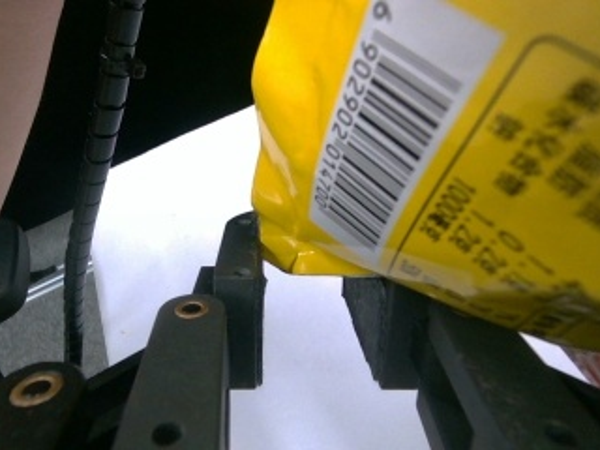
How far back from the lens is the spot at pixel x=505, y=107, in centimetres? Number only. 5.8
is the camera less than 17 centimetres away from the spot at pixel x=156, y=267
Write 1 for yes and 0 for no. 0
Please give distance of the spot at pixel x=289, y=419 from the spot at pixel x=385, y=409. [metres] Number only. 0.047
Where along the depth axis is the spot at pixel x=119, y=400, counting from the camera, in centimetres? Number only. 6.4
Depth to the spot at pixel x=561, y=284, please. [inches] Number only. 2.7
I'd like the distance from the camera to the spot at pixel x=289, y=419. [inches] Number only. 8.1
